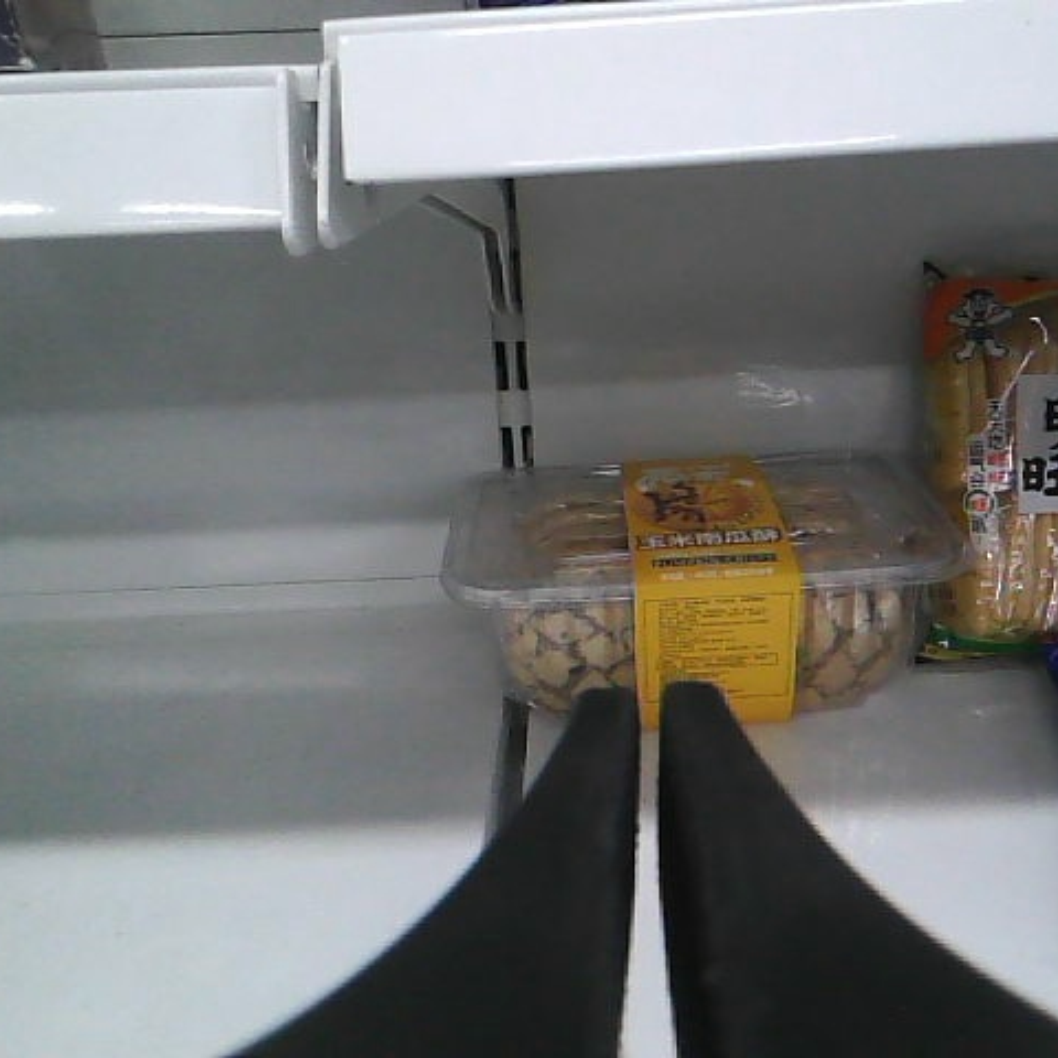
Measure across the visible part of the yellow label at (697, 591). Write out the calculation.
True span ≈ 7.1 cm
Opposite edges: (635, 596), (802, 585)
Span in the image = √((802 - 635)² + (596 - 585)²) = 167 px
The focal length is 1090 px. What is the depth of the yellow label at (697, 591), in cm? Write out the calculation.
Depth = focal length · true span / span in the image = 1090 · 7.1 / 167 = 46.3 cm
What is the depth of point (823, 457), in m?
0.589
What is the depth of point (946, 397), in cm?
54.8
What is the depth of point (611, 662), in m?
0.488
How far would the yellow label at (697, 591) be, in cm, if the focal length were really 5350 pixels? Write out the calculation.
Depth = focal length · true span / span in the image = 5350 · 7.1 / 167 = 227.5 cm
